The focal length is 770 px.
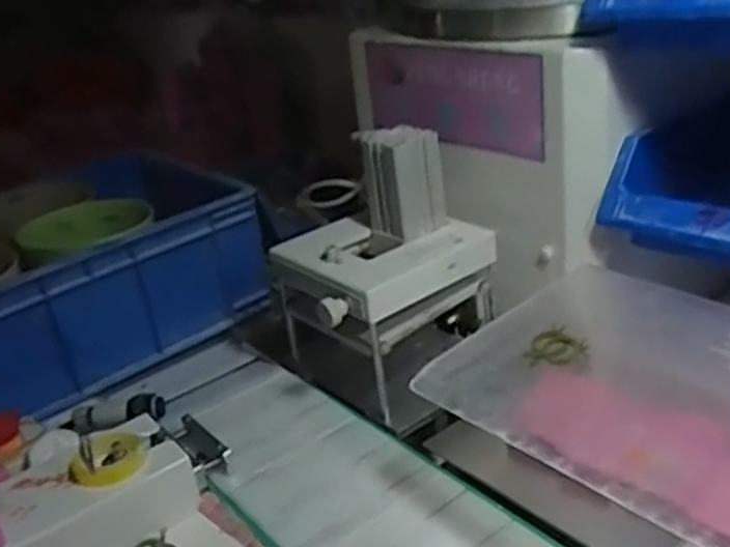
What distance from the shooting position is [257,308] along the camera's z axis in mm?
745

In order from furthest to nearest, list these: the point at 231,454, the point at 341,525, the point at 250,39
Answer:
1. the point at 250,39
2. the point at 231,454
3. the point at 341,525

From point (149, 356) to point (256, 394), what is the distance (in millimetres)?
125

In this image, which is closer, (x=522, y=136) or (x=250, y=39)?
(x=522, y=136)

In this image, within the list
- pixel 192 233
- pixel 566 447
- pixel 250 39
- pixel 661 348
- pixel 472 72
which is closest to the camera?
pixel 566 447

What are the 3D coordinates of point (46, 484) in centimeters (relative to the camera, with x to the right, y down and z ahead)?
(-20.0, 13.3, 49.1)

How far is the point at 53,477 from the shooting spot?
19.56 inches

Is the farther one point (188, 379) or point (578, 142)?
point (188, 379)

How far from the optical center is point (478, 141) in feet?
1.995

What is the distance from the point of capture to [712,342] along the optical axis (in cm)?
43.3

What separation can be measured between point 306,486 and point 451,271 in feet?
0.599

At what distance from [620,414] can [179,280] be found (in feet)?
1.385

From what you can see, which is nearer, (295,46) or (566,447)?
(566,447)

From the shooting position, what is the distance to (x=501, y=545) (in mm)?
447

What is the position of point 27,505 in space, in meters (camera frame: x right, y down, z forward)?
(-0.208, 0.143, 0.481)

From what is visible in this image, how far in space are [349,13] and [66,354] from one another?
26.34 inches

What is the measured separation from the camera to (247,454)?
1.802 feet

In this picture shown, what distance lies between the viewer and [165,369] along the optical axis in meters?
0.696

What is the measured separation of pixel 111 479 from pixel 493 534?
0.239m

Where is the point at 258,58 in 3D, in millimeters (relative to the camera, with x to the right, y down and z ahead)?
(-164, -332, 1200)

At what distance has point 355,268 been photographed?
1.880ft

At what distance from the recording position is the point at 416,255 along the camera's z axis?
571 mm

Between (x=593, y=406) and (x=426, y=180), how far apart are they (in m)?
0.247
